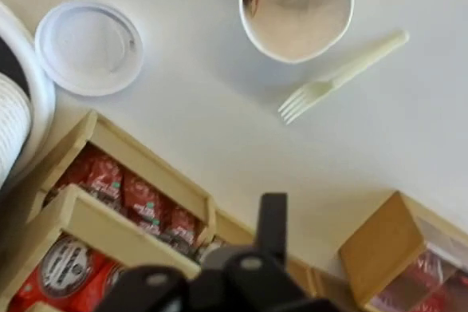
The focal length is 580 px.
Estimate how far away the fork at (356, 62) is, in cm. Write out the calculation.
True size ≈ 14.8 cm
Edge pixels: (281, 115), (403, 30)
Size in pixels = √((403 - 281)² + (115 - 30)²) = 149 px
Distance = focal length · true size / size in pixels = 580 · 14.8 / 149 = 57.6 cm
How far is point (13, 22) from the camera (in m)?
0.512
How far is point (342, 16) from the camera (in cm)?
44.7
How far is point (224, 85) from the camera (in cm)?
58.7
